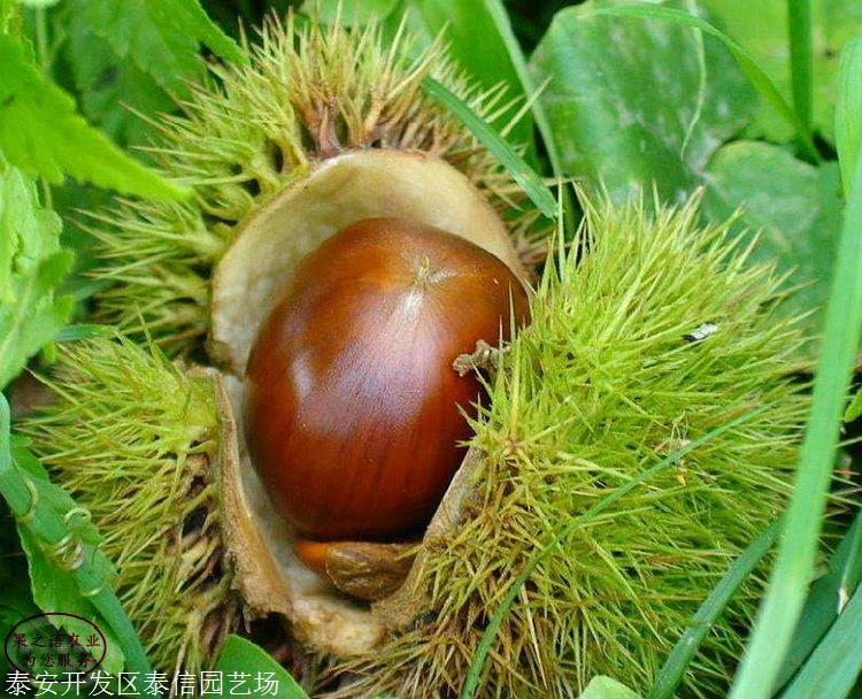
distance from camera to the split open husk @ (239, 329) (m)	0.163
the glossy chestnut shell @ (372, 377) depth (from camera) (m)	0.141
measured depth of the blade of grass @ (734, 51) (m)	0.151
